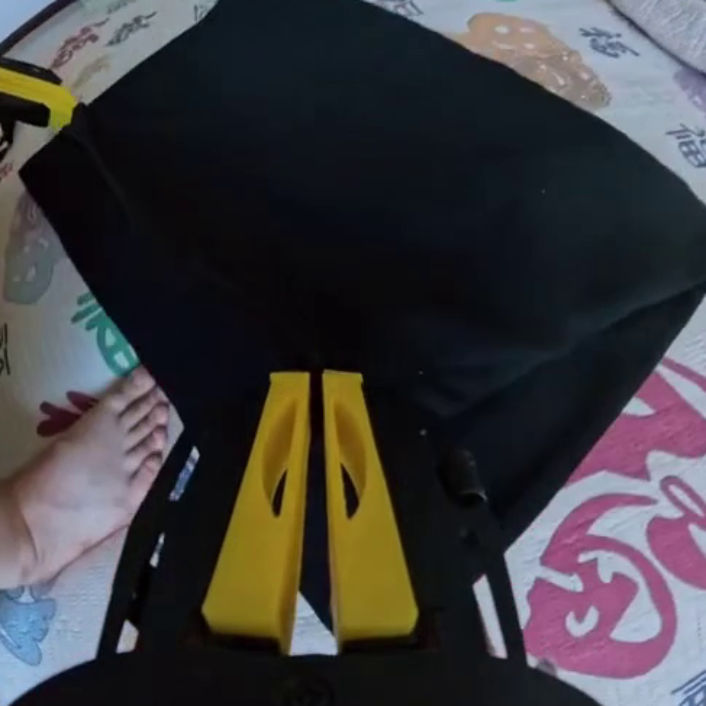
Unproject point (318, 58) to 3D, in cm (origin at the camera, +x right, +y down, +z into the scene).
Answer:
(-2.4, -25.0, 29.7)

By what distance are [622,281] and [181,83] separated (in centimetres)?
39.3

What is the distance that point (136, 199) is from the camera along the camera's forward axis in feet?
0.913

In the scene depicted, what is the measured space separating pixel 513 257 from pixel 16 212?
0.466 m

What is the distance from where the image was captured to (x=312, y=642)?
184 millimetres

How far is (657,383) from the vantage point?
0.195 meters

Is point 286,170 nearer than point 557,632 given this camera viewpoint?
No

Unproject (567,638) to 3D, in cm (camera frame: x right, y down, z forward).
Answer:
(11.7, 14.5, 16.4)

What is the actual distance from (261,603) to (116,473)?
0.783 feet

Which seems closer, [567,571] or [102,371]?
[567,571]

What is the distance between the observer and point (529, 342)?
20.8 cm

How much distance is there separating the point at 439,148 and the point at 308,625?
0.301 metres

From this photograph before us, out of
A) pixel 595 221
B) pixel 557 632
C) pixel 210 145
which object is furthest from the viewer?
pixel 210 145

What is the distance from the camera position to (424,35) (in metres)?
0.293

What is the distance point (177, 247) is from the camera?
0.845 ft

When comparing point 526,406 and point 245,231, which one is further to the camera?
point 245,231

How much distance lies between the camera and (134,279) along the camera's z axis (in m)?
0.260

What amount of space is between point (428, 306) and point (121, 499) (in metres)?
0.237

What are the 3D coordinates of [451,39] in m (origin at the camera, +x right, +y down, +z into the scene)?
(0.088, -0.266, 0.288)

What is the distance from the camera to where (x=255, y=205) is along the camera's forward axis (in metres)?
0.262

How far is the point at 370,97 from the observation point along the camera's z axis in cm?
27.6

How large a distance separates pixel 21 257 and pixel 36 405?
6.11 inches

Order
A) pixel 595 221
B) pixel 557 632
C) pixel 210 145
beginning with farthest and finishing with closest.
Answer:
pixel 210 145, pixel 595 221, pixel 557 632
